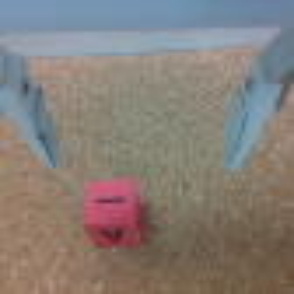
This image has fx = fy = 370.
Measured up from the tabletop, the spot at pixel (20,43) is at 6.0 centimeters.
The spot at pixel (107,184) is 3.5 centimeters above the tabletop.
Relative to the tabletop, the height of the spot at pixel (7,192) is 0.0 centimeters.
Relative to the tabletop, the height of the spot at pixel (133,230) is 2.4 centimeters.
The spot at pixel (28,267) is 0.0 centimeters above the tabletop.
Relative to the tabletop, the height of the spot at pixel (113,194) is 3.5 centimeters.
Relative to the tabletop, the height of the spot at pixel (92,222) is 3.5 centimeters.
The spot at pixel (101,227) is 2.9 centimeters above the tabletop.
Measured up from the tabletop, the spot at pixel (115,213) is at 3.4 centimeters.
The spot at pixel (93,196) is 3.6 centimeters above the tabletop.
